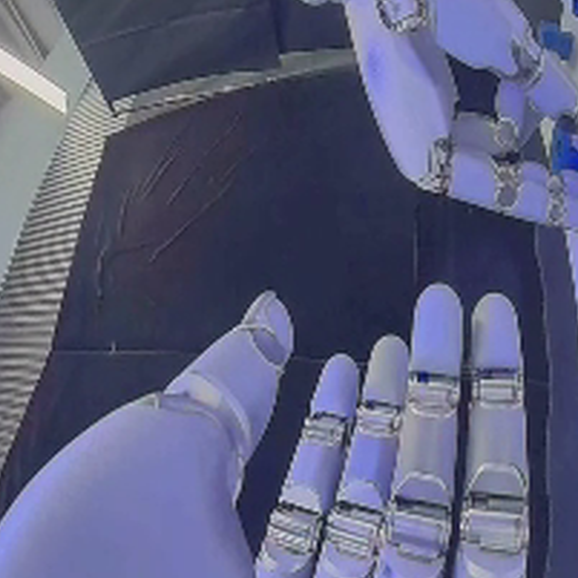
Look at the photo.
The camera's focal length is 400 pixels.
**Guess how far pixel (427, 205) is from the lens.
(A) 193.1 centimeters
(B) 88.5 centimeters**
(B)

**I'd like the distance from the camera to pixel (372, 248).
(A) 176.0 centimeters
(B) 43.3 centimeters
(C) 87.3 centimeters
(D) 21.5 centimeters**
(C)

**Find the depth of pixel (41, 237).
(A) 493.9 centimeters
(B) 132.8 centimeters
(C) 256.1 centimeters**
(B)

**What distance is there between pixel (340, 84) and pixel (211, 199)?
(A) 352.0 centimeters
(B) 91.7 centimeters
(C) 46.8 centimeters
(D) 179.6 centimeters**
(C)

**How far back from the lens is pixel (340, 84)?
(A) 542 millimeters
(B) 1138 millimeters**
(B)

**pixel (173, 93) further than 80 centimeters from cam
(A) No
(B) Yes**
(B)

